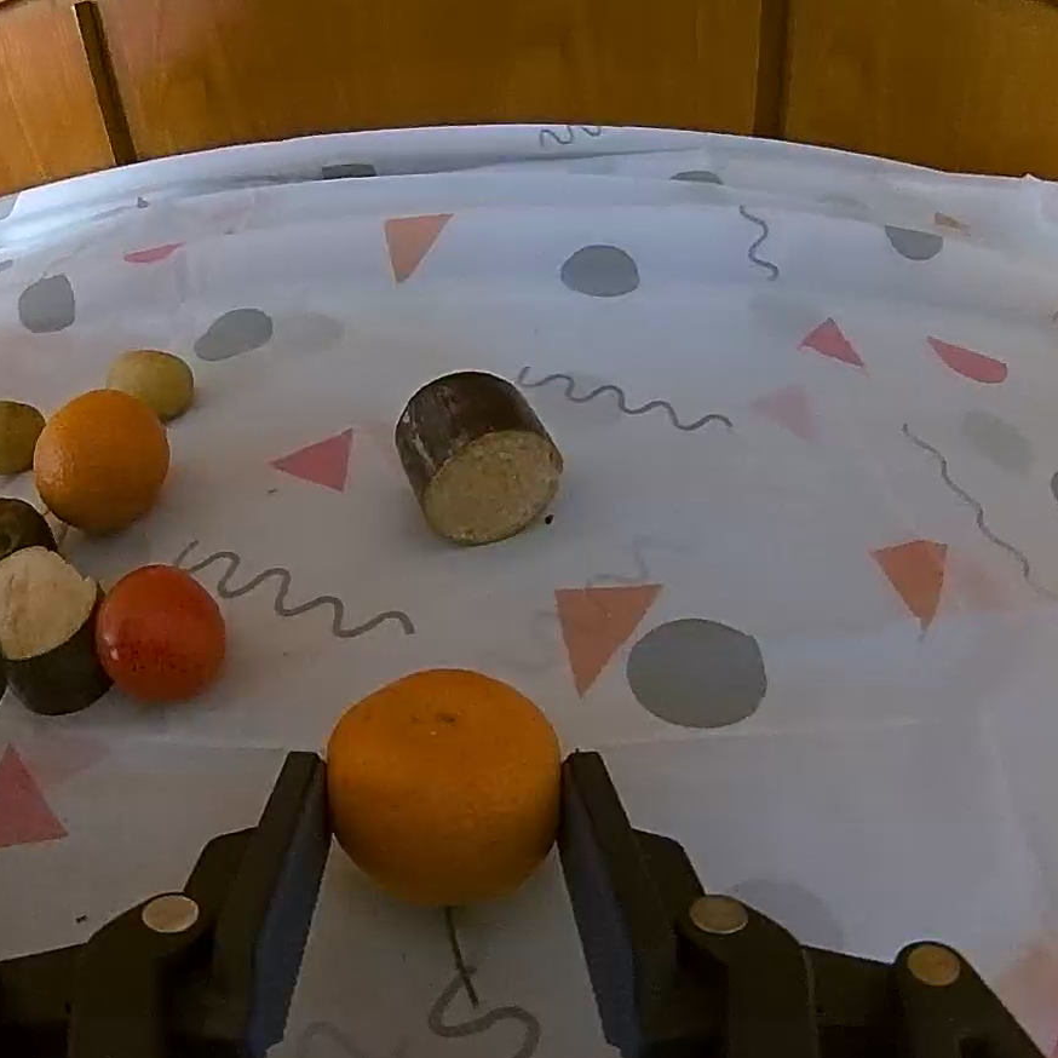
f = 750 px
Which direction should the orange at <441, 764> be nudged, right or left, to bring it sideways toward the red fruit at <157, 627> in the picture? Left.
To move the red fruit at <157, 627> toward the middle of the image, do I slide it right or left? Right.
